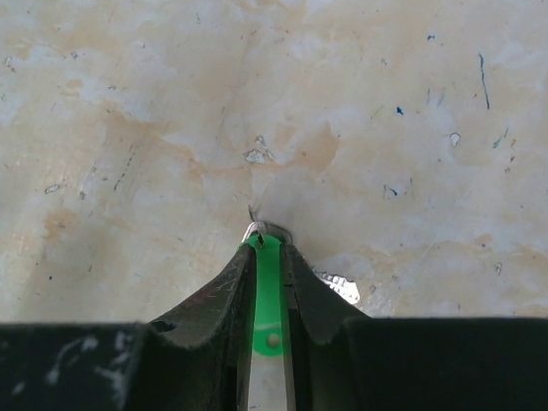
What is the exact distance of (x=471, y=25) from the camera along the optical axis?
0.164 metres

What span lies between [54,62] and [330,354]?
0.176m

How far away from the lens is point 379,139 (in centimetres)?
16.2

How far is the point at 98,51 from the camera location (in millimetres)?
165

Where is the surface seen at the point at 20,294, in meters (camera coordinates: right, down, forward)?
(-0.104, 0.037, 0.160)

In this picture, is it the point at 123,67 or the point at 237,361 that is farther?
the point at 123,67

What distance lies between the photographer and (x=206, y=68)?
164 mm

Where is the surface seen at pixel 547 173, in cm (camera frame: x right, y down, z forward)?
(11.5, -1.3, 16.0)

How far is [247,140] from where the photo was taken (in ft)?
0.532

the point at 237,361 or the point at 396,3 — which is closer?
the point at 237,361

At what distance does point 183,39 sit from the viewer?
0.165 meters

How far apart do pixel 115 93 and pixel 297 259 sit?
0.107m

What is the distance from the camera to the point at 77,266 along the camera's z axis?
6.30 inches

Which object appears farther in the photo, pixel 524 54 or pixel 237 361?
pixel 524 54

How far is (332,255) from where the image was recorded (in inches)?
6.26

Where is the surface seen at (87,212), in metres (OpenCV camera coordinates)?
(-0.077, 0.003, 0.161)

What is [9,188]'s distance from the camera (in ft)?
0.532

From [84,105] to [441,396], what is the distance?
6.80 inches

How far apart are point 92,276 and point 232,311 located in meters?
0.099

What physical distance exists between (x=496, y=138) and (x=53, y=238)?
190mm

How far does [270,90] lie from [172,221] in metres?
0.068
